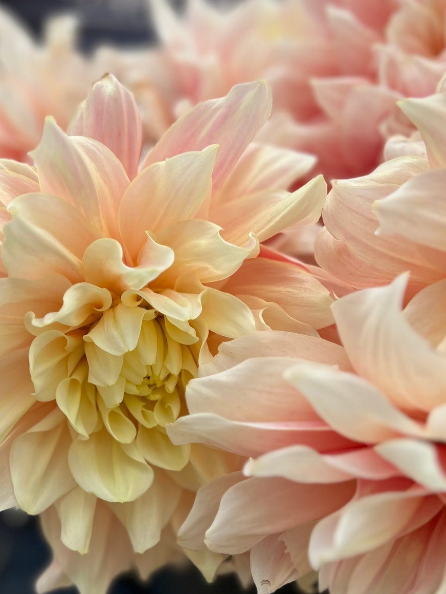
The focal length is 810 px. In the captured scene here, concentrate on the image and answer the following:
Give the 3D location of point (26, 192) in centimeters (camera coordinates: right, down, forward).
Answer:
(-5, -3, 20)

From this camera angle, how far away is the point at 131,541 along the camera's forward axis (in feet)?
0.72

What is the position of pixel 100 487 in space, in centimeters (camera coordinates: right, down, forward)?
(-3, 5, 20)

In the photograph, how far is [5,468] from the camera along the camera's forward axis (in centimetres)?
21

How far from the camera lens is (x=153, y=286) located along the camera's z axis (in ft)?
0.68

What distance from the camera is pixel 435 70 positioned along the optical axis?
0.24 meters

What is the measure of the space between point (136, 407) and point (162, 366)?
0.04 feet

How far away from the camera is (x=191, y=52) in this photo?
30 centimetres

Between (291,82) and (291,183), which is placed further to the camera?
(291,82)

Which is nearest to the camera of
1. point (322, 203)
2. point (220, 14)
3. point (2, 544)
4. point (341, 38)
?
point (322, 203)

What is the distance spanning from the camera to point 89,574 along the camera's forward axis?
22 centimetres

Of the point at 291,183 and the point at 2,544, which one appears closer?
the point at 291,183

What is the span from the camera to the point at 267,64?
0.30 metres

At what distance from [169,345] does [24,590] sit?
0.40 m

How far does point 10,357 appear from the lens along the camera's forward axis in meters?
0.20

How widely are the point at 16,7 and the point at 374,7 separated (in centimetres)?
41

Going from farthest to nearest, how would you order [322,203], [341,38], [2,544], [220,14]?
[2,544]
[220,14]
[341,38]
[322,203]

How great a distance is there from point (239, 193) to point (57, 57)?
0.14m

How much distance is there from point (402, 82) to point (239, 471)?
5.0 inches

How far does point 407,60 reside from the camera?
0.82ft

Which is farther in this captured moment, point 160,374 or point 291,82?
point 291,82

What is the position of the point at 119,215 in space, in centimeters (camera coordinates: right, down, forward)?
(-3, -2, 21)
